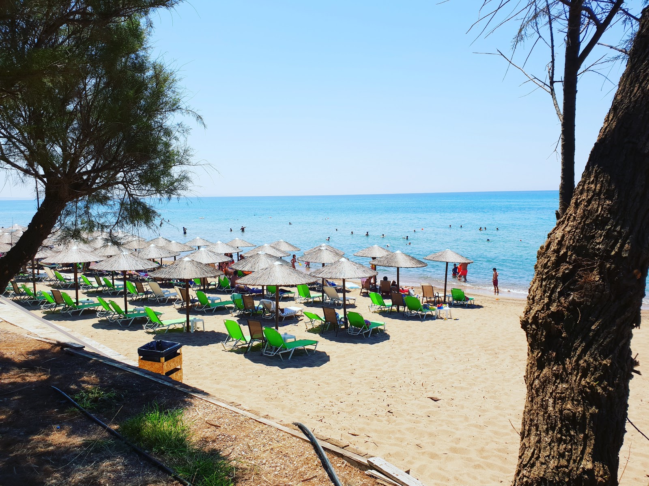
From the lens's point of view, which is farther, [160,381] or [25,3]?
[160,381]

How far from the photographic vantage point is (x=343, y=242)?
166ft

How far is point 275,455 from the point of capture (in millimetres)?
3850

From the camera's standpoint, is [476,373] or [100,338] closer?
[476,373]

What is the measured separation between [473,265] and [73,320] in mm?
27205

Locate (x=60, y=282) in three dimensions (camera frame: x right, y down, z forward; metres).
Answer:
(-11.69, 1.75, 18.27)

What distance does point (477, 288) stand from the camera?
22.9m

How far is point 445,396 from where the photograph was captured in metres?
6.81

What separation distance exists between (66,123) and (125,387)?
3.30 metres

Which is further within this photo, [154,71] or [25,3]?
[154,71]

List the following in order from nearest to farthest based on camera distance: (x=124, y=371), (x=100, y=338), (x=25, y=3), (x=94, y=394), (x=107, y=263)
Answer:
(x=25, y=3), (x=94, y=394), (x=124, y=371), (x=100, y=338), (x=107, y=263)

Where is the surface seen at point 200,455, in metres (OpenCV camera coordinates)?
(-1.12, 1.92, 3.72)

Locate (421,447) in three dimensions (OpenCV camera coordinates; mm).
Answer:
(1202, 2542, 5129)

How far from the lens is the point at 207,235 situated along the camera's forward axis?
6106 cm

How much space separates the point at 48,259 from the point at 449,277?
21.6 metres

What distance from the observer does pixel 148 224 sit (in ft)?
19.0

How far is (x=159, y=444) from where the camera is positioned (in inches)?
153

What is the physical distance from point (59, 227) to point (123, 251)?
954 centimetres

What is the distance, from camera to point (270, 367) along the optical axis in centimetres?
827

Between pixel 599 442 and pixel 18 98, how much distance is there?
5445mm

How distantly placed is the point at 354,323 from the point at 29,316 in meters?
7.94

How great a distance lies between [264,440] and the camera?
4.16 metres

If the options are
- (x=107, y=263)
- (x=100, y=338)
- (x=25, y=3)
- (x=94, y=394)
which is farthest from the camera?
(x=107, y=263)
